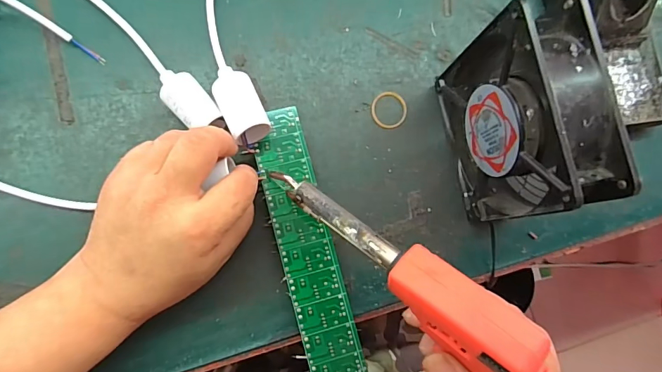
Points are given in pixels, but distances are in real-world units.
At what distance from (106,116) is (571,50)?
309mm

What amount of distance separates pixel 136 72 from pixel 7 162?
0.111m

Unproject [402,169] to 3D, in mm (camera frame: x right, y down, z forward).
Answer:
(57, -12, 328)

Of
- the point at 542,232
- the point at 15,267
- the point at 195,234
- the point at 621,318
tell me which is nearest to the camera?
the point at 195,234

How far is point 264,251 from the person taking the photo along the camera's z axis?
0.997ft

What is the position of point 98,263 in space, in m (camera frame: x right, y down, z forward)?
(-0.140, 0.047, 0.241)

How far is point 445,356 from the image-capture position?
0.233m

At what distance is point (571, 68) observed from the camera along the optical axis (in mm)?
228

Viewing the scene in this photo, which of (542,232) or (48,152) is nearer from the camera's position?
(48,152)

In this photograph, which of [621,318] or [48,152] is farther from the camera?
[621,318]

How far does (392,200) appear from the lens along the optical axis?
0.323 meters

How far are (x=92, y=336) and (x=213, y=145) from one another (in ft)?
0.439

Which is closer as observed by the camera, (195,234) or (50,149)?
(195,234)

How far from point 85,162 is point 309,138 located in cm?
16.5

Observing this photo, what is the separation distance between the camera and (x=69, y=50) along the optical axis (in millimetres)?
304

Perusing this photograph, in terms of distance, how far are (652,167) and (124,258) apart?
1.390ft

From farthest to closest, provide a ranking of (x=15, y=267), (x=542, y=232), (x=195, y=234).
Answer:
(x=542, y=232)
(x=15, y=267)
(x=195, y=234)

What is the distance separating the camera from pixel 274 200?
295 mm

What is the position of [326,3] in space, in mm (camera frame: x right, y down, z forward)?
(-4, -149, 341)

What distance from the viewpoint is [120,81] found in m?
0.307

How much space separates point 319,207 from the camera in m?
0.253

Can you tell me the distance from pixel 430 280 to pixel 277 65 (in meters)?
0.208

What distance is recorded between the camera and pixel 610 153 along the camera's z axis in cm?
22.9
